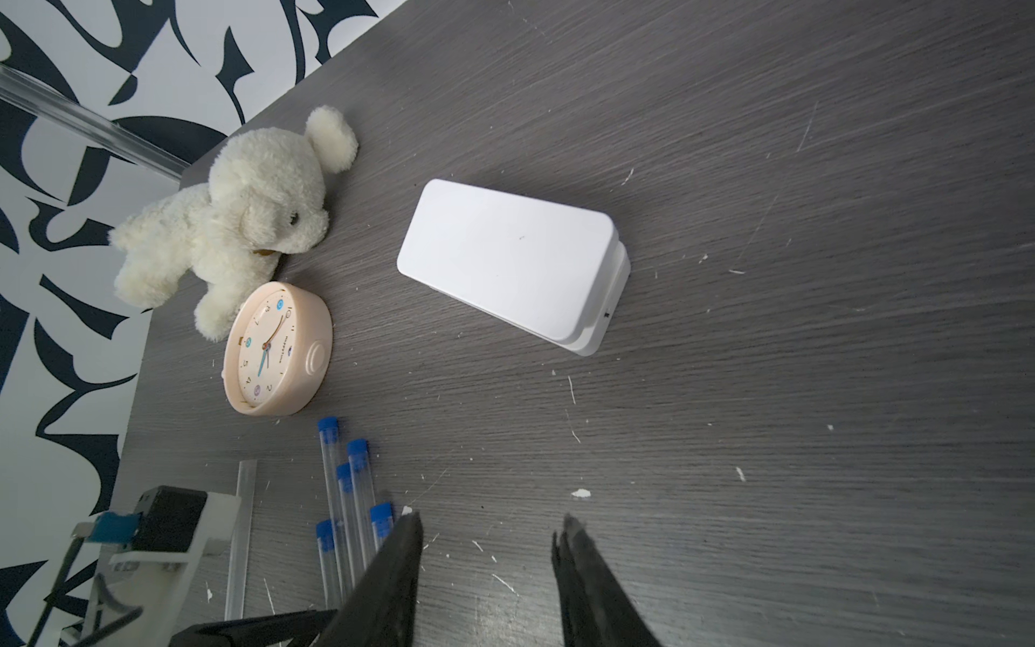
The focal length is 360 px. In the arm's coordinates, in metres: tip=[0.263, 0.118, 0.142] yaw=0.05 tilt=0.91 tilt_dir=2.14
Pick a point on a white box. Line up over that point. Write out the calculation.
White box: pixel (530, 259)
Spot straight below the gripper: (627, 486)
Error right in the picture ≈ -0.027 m
Error up in the picture ≈ 0.113 m
Picture right, in the arm's axes = (cos(yaw), sin(yaw)) = (cos(0.05), sin(0.05)) = (0.999, 0.050)
Picture up, in the arm's axes = (-sin(yaw), cos(yaw)) = (-0.050, 0.999)
Move = error right × picture right + error up × picture up = -0.027 × (0.999, 0.050) + 0.113 × (-0.050, 0.999) = (-0.033, 0.112) m
Goal = tip + move = (0.263, 0.118) + (-0.033, 0.112) = (0.230, 0.230) m
Distance to move = √((-0.033)² + 0.112²) = 0.117 m
Already lined up (within 0.02 m)? 0.117 ≥ 0.02, so no
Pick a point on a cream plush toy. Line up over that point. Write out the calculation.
Cream plush toy: pixel (221, 230)
Spot straight below the gripper: (627, 486)
Error right in the picture ≈ -0.296 m
Error up in the picture ≈ 0.182 m
Picture right, in the arm's axes = (cos(yaw), sin(yaw)) = (cos(0.05), sin(0.05)) = (0.999, 0.050)
Picture up, in the arm's axes = (-sin(yaw), cos(yaw)) = (-0.050, 0.999)
Move = error right × picture right + error up × picture up = -0.296 × (0.999, 0.050) + 0.182 × (-0.050, 0.999) = (-0.305, 0.167) m
Goal = tip + move = (0.263, 0.118) + (-0.305, 0.167) = (-0.042, 0.285) m
Distance to move = √((-0.305)² + 0.167²) = 0.348 m
Already lined up (within 0.02 m)? 0.348 ≥ 0.02, so no
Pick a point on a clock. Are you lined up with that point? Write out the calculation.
Clock: pixel (278, 344)
Spot straight below the gripper: (627, 486)
Error right in the picture ≈ -0.304 m
Error up in the picture ≈ 0.102 m
Picture right, in the arm's axes = (cos(yaw), sin(yaw)) = (cos(0.05), sin(0.05)) = (0.999, 0.050)
Picture up, in the arm's axes = (-sin(yaw), cos(yaw)) = (-0.050, 0.999)
Move = error right × picture right + error up × picture up = -0.304 × (0.999, 0.050) + 0.102 × (-0.050, 0.999) = (-0.309, 0.087) m
Goal = tip + move = (0.263, 0.118) + (-0.309, 0.087) = (-0.046, 0.205) m
Distance to move = √((-0.309)² + 0.087²) = 0.321 m
Lined up (within 0.02 m)? 0.321 ≥ 0.02, so no
